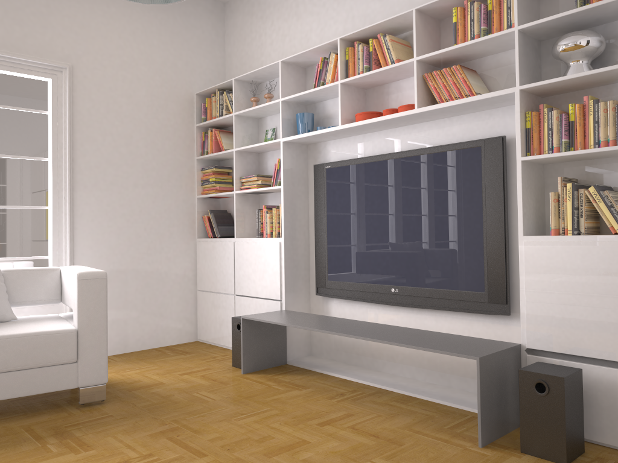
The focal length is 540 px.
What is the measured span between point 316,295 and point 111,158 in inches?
86.9

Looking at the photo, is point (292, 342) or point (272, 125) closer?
point (292, 342)

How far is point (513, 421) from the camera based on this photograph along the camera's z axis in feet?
9.22

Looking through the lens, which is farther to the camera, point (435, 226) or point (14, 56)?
point (14, 56)

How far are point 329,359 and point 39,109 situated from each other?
124 inches

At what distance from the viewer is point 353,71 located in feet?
12.8

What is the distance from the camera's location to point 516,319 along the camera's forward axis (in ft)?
10.5

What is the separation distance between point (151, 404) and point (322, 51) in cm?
282

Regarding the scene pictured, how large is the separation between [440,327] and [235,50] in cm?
352

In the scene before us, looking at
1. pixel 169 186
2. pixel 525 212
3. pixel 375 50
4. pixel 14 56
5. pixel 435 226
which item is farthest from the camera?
pixel 169 186

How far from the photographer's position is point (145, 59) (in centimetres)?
503

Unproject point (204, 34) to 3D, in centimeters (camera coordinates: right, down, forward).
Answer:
(-107, -190, 548)

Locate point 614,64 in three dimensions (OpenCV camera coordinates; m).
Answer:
(1.61, -0.82, 2.82)

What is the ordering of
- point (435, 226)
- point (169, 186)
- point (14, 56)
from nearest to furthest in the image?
point (435, 226) → point (14, 56) → point (169, 186)

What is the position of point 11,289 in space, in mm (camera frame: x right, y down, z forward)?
(-2009, 464, 3609)

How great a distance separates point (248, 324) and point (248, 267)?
728mm

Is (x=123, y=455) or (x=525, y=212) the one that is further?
(x=525, y=212)

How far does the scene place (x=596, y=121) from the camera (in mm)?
2666

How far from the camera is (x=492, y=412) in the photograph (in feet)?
8.74

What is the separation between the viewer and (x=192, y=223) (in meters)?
5.32

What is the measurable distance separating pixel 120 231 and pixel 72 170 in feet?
2.21

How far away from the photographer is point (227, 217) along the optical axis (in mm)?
5293

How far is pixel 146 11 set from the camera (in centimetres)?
505
